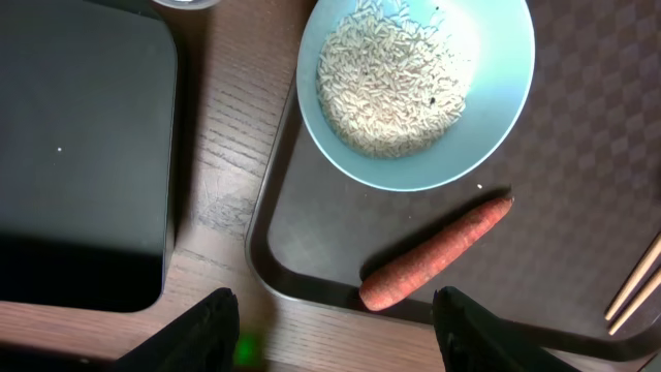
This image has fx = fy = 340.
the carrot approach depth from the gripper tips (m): 0.121
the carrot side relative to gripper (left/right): right
